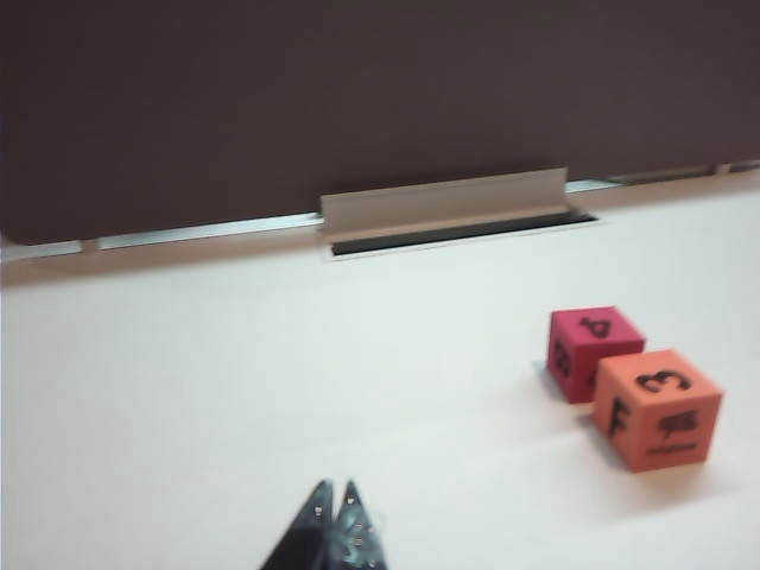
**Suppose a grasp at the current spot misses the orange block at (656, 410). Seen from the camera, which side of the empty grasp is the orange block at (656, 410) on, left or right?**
right

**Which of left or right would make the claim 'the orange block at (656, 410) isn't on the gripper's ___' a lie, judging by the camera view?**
right

